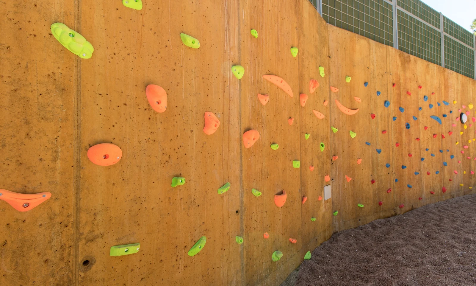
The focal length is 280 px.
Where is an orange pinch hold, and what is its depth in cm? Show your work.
Position in the image: (104, 154)
Endpoints: (87, 154), (122, 154)
Apparent size = 122 - 87 = 35 px
Physical size ~ 16.9 cm
Distance = focal length * physical size / apparent size = 280 * 16.9 / 35 = 135.2 cm
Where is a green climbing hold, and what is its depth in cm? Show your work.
Position in the image: (72, 40)
Endpoints: (51, 25), (91, 55)
Apparent size = sqrt((91 - 51)**2 + (55 - 25)**2) = 50 px
Physical size ~ 23.4 cm
Distance = focal length * physical size / apparent size = 280 * 23.4 / 50 = 131.0 cm
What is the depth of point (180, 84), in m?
1.693
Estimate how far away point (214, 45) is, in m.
1.886
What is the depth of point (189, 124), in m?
1.728
